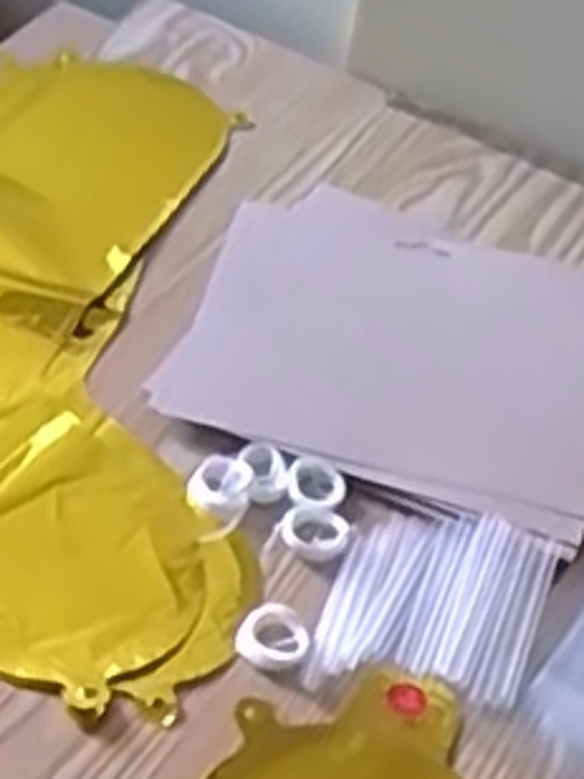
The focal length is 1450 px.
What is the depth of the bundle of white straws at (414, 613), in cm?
57.1
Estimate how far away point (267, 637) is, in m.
0.555
